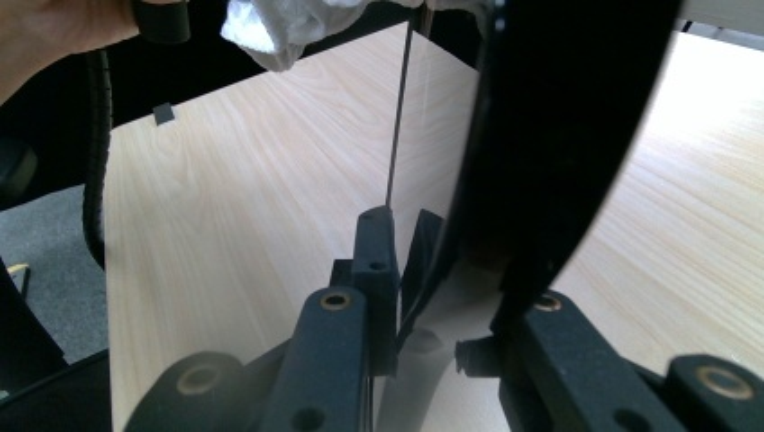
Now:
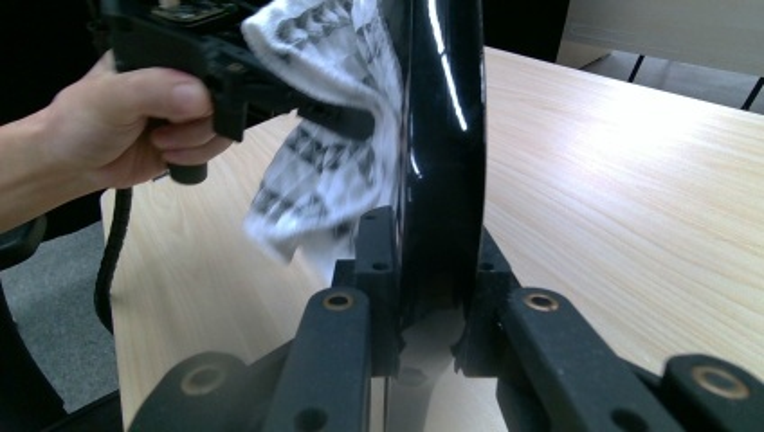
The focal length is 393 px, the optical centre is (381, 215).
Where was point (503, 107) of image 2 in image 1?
hidden
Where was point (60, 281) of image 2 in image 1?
[71, 230]
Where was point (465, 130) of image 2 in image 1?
moved
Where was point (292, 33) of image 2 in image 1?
out of view
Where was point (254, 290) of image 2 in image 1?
[264, 249]
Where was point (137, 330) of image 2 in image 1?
[132, 286]
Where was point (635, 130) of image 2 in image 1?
[711, 90]
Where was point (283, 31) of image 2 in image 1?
out of view
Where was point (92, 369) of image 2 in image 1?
[102, 318]
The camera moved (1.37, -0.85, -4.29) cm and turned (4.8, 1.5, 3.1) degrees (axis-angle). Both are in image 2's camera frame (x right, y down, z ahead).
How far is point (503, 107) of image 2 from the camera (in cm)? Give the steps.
Match in image 1: hidden, so can't triangulate
Depth by eye: about 47.7 cm
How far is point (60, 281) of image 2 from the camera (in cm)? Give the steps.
Match in image 1: (71, 230)
Lens distortion: small
Without the rotation = (71, 230) rotated by (-4.8, -1.5, -3.1) degrees = (53, 281)
Parallax in x = 53 - 60 = -7 px, too small to triangulate
Depth by eye: about 140.9 cm
